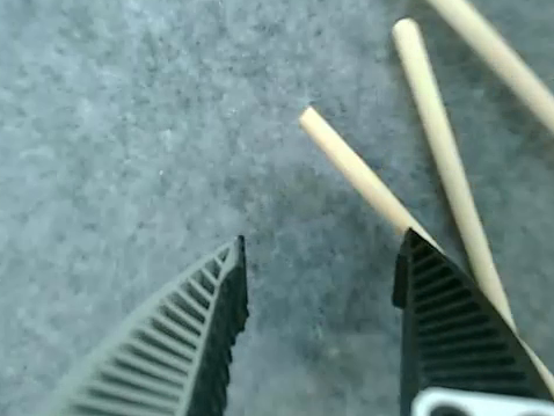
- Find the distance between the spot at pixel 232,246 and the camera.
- 12.5 cm or so.
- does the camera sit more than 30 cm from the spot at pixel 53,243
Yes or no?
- no
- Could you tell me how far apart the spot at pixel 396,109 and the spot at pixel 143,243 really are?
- About 7.9 cm apart.
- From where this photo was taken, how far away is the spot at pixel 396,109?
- Estimated at 14.5 cm.
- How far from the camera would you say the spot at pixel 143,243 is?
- The camera is 14.3 cm from the spot at pixel 143,243.
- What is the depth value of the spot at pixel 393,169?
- Its depth is about 14.7 cm.
